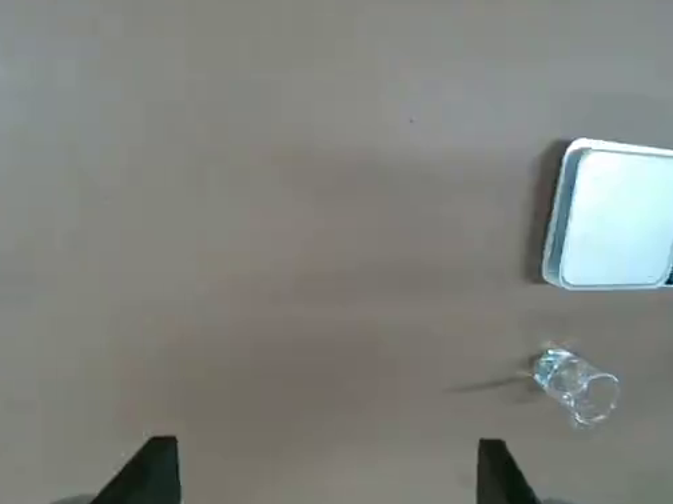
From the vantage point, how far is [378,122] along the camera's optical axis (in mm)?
463

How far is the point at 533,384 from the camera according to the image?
57.6 cm

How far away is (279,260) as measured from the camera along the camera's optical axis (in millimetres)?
470

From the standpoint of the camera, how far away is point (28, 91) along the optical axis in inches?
15.55

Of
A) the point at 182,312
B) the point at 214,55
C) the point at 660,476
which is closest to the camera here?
the point at 214,55

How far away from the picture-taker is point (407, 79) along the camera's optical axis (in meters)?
0.46

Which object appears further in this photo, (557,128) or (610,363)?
(610,363)

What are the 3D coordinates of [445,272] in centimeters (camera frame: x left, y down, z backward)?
(-10.9, 2.1, -51.4)

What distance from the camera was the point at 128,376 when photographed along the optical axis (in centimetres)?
46.1

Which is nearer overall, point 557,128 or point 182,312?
point 182,312

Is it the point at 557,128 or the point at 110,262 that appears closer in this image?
the point at 110,262

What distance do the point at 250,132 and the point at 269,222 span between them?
7.7 centimetres

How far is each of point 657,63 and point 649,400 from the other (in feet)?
1.32

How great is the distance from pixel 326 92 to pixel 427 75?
3.69 inches

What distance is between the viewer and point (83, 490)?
0.47m

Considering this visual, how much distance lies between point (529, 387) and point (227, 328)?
0.35 m

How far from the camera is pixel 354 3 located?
43.5 centimetres

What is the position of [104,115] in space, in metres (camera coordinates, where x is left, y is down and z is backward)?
(0.178, -0.105, -0.410)

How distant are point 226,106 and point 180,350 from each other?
21.6 cm

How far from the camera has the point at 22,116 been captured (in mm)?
398

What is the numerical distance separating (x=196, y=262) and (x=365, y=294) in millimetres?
158

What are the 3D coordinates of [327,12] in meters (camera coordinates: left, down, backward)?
(0.007, -0.195, -0.432)

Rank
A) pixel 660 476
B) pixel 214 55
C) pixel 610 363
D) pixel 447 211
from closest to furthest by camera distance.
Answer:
pixel 214 55 < pixel 447 211 < pixel 610 363 < pixel 660 476
